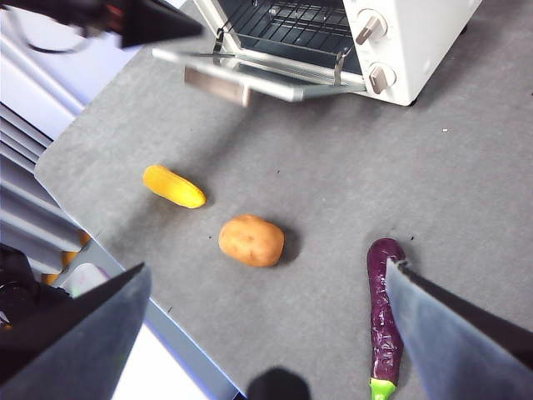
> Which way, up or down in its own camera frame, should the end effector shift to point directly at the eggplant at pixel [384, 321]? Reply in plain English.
It's down.
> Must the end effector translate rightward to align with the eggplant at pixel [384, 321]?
yes
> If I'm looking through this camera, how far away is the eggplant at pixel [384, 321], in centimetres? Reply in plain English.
It's roughly 37.0 cm from the lens.
